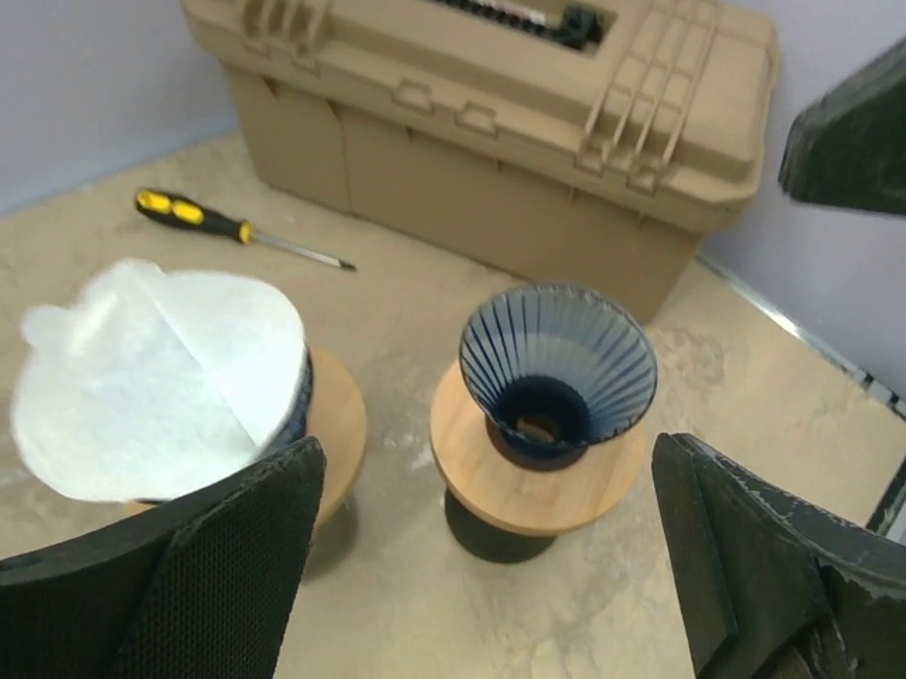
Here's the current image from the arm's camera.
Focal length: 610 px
How far across, left or right, is the white filter at (162, 371) from the jaws?

14.0 cm to the left

To get my fingers lined up with the box at (545, 142), which way and how far do I move sideways?

1.8 cm to the right

What's the approach-axis offset to the white filter at (162, 371) from the fingertips?

7.3 cm

